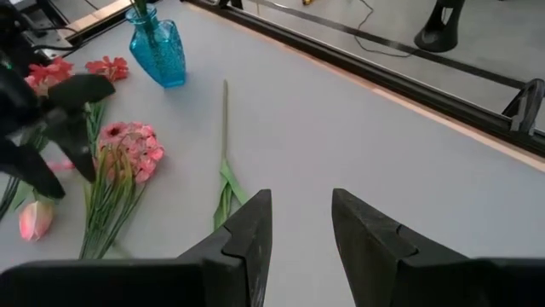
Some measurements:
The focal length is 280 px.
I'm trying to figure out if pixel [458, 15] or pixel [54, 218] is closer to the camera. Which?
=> pixel [54, 218]
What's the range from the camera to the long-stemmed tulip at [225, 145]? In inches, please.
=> 16.1 inches
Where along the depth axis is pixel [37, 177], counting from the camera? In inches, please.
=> 11.8 inches
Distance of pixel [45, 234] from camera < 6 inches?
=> no
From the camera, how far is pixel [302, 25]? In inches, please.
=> 96.6 inches
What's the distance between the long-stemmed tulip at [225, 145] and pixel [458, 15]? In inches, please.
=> 81.2 inches
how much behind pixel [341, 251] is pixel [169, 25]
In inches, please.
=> 14.2 inches
